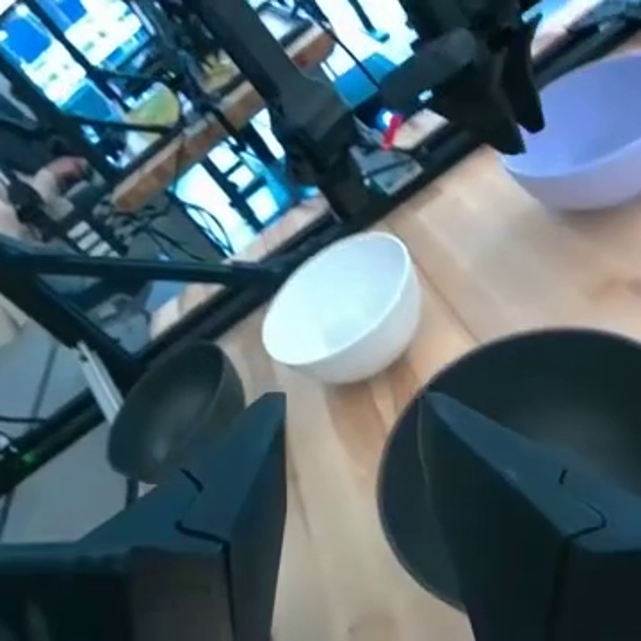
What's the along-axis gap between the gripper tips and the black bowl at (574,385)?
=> Roughly 6.9 inches.
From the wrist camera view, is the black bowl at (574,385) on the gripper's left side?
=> no
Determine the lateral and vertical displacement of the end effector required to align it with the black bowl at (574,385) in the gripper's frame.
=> Right 5.0 inches, then down 3.3 inches.
